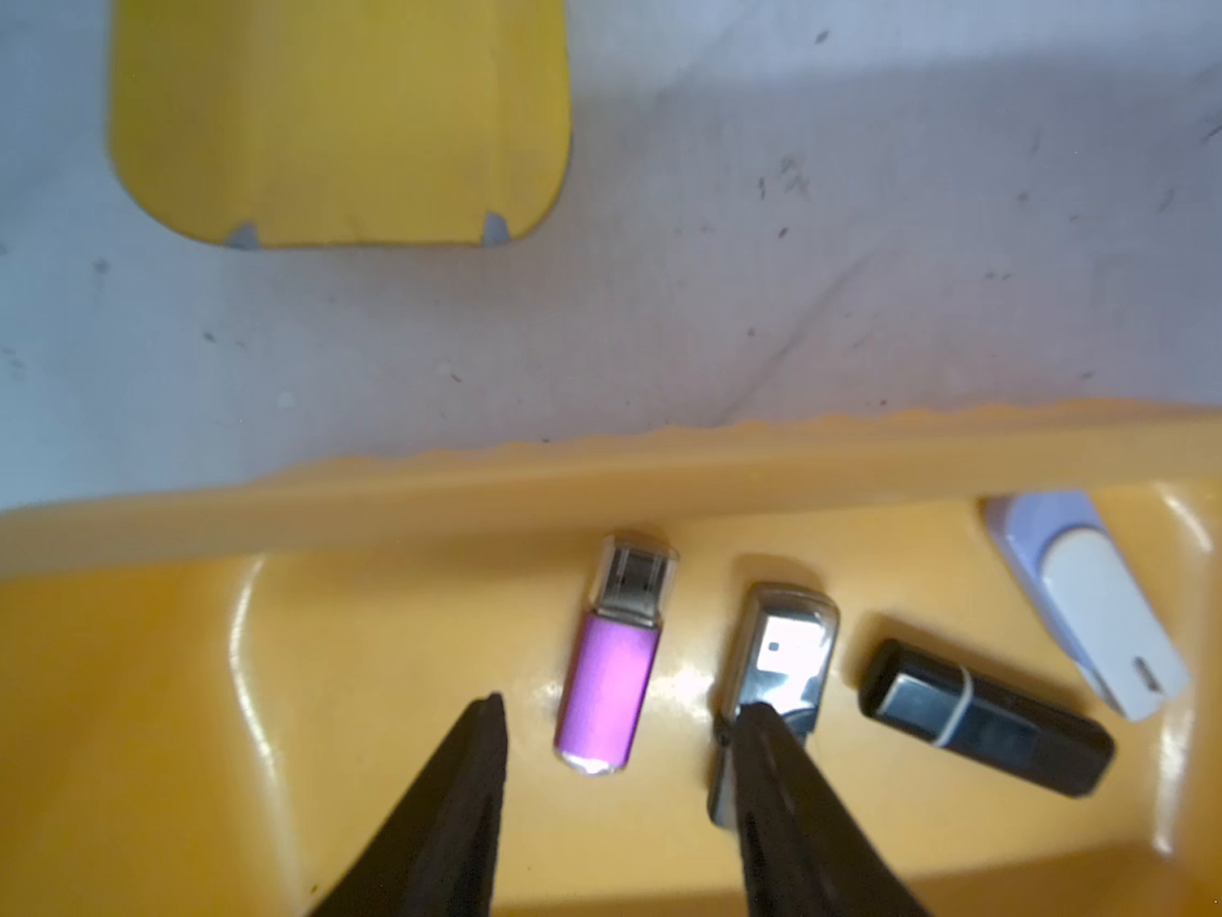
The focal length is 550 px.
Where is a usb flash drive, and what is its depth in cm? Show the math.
Pixel: (621, 630)
Edge pixels: (584, 773), (644, 539)
Apparent size = √((644 - 584)² + (773 - 539)²) = 242 px
Real size ≈ 5.0 cm
Distance = focal length · real size / apparent size = 550 · 5.0 / 242 = 11.4 cm
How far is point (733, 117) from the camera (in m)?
0.105
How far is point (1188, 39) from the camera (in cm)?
10.3
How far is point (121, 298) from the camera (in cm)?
11.2
